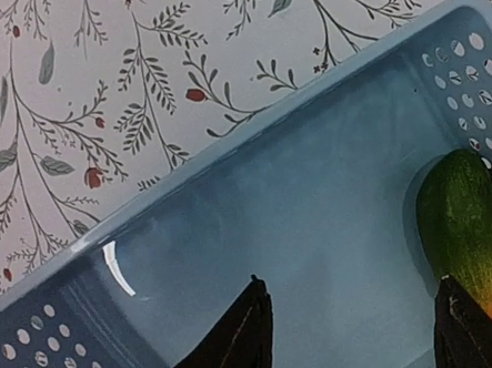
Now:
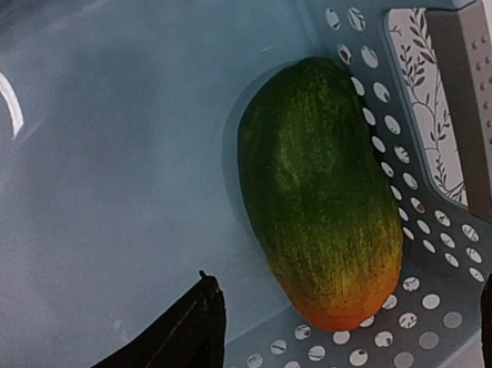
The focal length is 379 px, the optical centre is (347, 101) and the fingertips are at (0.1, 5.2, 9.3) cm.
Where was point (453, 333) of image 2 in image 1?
out of view
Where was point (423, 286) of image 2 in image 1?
out of view
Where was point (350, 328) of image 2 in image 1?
out of view
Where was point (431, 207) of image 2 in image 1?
out of view
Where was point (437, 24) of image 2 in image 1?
out of view
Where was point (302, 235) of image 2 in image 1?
[467, 259]
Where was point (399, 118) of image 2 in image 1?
out of view
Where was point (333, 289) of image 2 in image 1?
[490, 295]
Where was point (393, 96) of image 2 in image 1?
out of view
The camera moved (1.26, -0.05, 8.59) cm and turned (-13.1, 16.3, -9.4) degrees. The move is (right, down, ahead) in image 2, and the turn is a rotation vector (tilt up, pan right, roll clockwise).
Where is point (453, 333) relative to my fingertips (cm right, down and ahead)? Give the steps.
Match in image 1: out of view, so can't triangulate
Estimated depth ≈ 14.5 cm
Right of the camera ≈ 4.8 cm
Down from the camera ≈ 10.5 cm
From the fingertips = (right, down, depth) - fingertips = (4.8, 10.5, 14.5) - (0.1, 5.2, 9.3) = (4.7, 5.3, 5.2) cm
Between the fingers? no
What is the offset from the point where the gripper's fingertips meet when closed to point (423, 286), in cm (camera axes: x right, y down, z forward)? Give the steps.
Match in image 1: out of view, so can't triangulate
Estimated depth ≈ 17.2 cm
Right of the camera ≈ 3.8 cm
Down from the camera ≈ 9.3 cm
From the fingertips = (right, down, depth) - fingertips = (3.8, 9.3, 17.2) - (0.1, 5.2, 9.3) = (3.7, 4.1, 7.9) cm
Between the fingers? no
